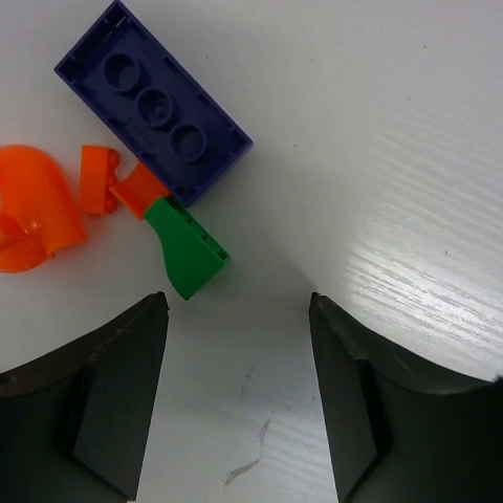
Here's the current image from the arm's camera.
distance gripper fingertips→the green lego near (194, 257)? Measured at the fingertips, my distance to the green lego near (194, 257) is 0.02m.
